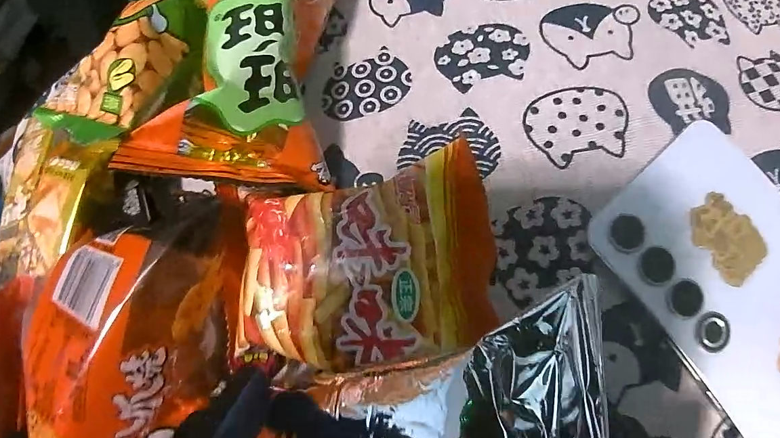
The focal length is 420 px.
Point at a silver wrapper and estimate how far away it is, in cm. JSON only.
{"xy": [507, 413], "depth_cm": 8.1}
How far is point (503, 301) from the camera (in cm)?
14.1
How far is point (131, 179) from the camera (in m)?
0.163
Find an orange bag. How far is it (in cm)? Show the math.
Location: (379, 273)
Opposite edges: (242, 285), (493, 237)
Size in pixels = sqrt((493 - 242)**2 + (285 - 237)**2) = 256 px
Real size ~ 7.2 cm
Distance = focal length * real size / size in pixels = 420 * 7.2 / 256 = 11.8 cm
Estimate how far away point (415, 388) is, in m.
0.092
